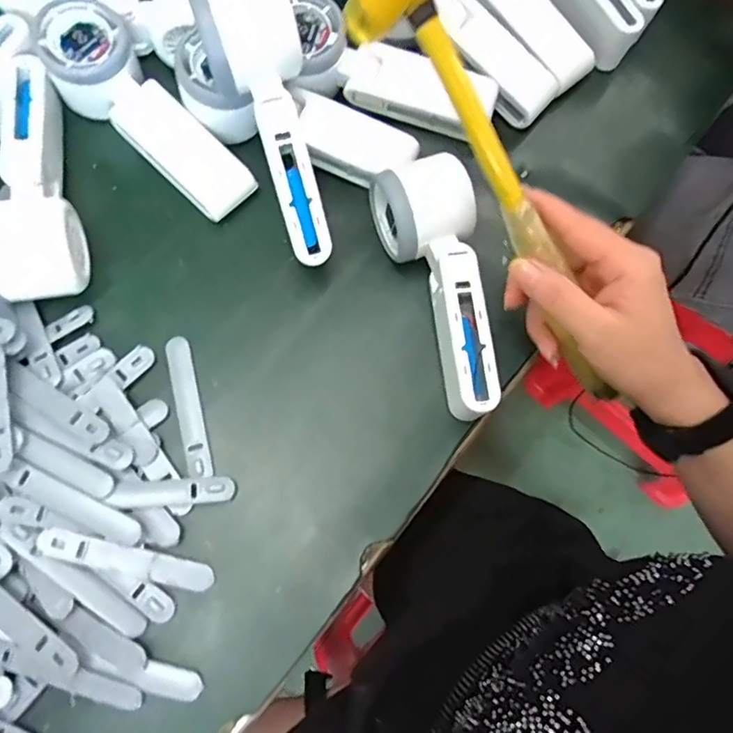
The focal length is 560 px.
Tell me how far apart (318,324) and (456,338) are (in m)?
0.10

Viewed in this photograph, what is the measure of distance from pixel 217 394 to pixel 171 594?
4.70 inches

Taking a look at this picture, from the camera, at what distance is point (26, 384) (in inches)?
13.24

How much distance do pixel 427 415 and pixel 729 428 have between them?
170mm

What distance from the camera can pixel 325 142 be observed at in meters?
0.38

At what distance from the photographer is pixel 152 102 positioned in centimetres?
37.9

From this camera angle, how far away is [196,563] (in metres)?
0.32

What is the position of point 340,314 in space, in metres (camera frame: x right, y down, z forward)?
(-0.018, -0.035, 0.378)

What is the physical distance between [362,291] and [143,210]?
16.5cm

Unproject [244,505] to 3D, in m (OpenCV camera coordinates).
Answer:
(-0.073, 0.083, 0.334)

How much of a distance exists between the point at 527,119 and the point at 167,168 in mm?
257

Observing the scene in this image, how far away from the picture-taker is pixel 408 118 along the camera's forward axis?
40.0 centimetres

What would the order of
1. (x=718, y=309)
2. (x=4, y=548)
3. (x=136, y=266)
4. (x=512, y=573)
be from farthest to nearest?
(x=718, y=309)
(x=512, y=573)
(x=136, y=266)
(x=4, y=548)

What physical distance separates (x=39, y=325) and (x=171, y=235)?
10.2 cm

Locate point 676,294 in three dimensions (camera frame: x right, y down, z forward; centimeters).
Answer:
(31.6, -7.4, 56.9)

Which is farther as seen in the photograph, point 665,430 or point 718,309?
point 718,309

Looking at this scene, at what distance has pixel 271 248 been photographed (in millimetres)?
386

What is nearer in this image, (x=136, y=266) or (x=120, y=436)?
(x=120, y=436)

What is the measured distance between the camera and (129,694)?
300mm

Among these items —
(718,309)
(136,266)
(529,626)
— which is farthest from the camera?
(718,309)

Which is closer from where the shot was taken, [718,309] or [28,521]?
[28,521]

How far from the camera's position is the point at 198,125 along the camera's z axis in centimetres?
37.8

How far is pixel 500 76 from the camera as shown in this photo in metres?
0.40
